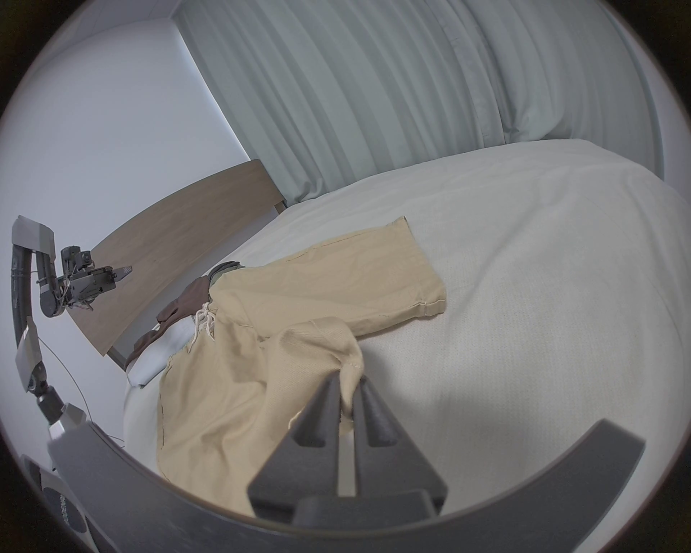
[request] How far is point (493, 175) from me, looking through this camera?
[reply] 0.349 m
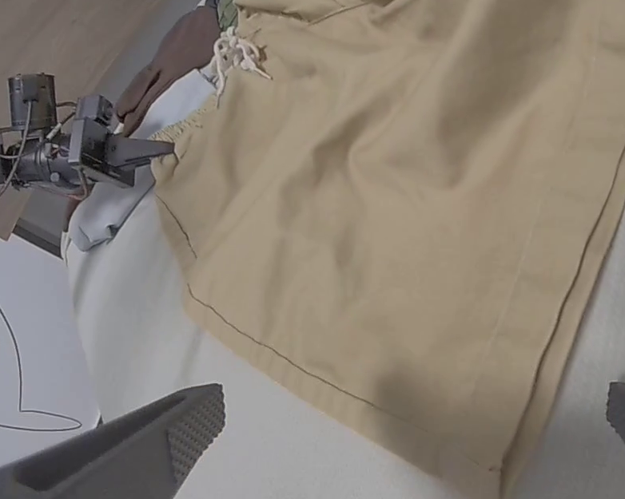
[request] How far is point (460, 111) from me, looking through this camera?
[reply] 0.150 m
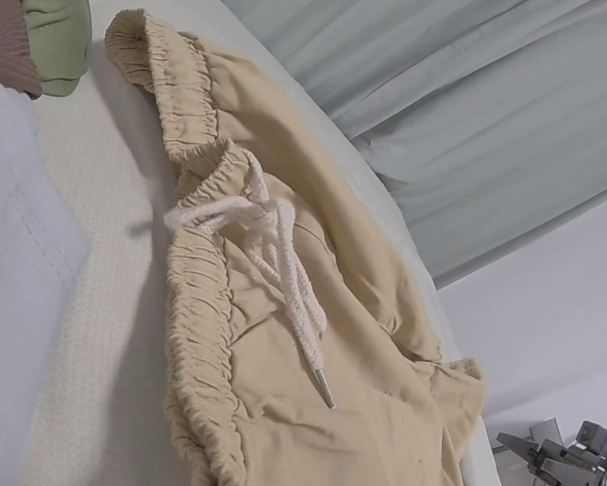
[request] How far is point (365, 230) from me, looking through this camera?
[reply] 0.223 m
